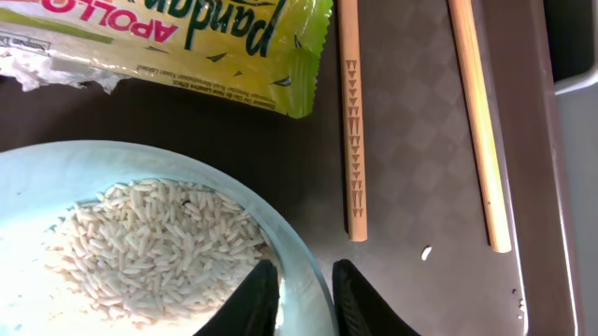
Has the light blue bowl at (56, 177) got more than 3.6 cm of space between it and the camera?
Yes
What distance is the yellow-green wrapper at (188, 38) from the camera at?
It's roughly 9.2 cm from the lens.
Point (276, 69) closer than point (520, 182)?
Yes
